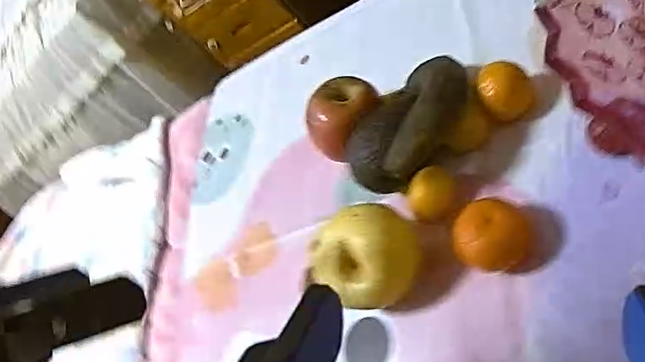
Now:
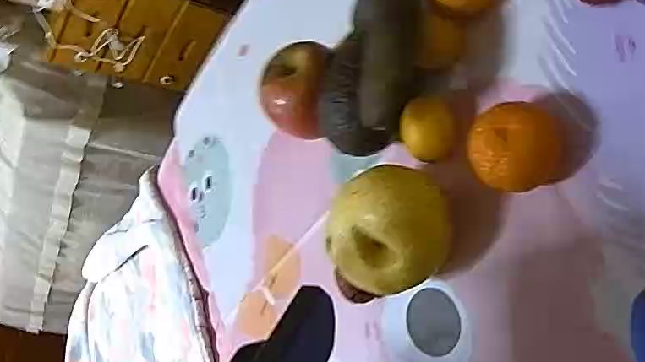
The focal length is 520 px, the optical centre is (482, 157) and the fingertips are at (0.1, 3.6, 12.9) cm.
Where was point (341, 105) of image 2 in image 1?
[371, 145]
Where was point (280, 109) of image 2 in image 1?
[319, 123]
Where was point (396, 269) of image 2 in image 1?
[360, 288]
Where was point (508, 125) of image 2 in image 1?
[494, 216]
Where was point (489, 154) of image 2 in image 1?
[469, 232]
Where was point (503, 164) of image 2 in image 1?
[476, 244]
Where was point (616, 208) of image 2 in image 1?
[551, 312]
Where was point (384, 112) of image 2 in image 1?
[403, 164]
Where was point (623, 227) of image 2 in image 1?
[550, 330]
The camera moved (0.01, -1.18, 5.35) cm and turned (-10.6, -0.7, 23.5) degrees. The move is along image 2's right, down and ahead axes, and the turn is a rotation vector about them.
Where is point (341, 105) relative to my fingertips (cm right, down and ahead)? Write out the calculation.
Same point in image 1: (371, 145)
Lens distortion: too large to triangulate
Depth by eye ≈ 27.9 cm
Right of the camera ≈ -7.8 cm
Down from the camera ≈ -2.8 cm
Offset = (right, down, depth) - fingertips = (-7.8, -2.8, 27.9) - (0.1, 3.6, 12.9) = (-7.9, -6.4, 15.0) cm
Between the fingers? no
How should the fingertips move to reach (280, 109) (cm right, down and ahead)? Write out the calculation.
Same point in image 1: (319, 123)
Lens distortion: too large to triangulate
Depth by eye ≈ 31.9 cm
Right of the camera ≈ -13.2 cm
Down from the camera ≈ -3.1 cm
Offset = (right, down, depth) - fingertips = (-13.2, -3.1, 31.9) - (0.1, 3.6, 12.9) = (-13.3, -6.7, 19.0) cm
Between the fingers? no
